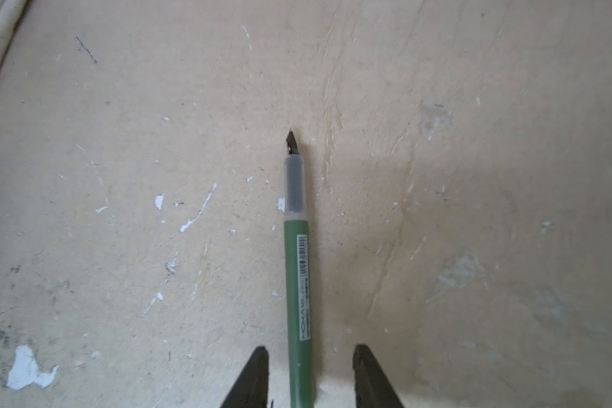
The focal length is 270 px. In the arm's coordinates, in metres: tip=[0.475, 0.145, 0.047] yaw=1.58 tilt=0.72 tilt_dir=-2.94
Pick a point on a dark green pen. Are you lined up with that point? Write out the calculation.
Dark green pen: pixel (298, 302)
Where the gripper would land if it went straight down: (319, 343)
Gap right in the picture ≈ -0.008 m
Gap up in the picture ≈ 0.018 m
Picture right, in the arm's axes = (cos(yaw), sin(yaw)) = (cos(1.58), sin(1.58)) = (-0.009, 1.000)
Picture up, in the arm's axes = (-sin(yaw), cos(yaw)) = (-1.000, -0.009)
Move = gap right * picture right + gap up * picture up = -0.008 * (-0.009, 1.000) + 0.018 * (-1.000, -0.009) = (-0.018, -0.008) m
Target = tip + move = (0.475, 0.145) + (-0.018, -0.008) = (0.457, 0.137) m
Length of the move = sqrt((-0.018)^2 + (-0.008)^2) = 0.01970 m
Lined up (within 0.02 m)? 0.01970 < 0.02, so yes
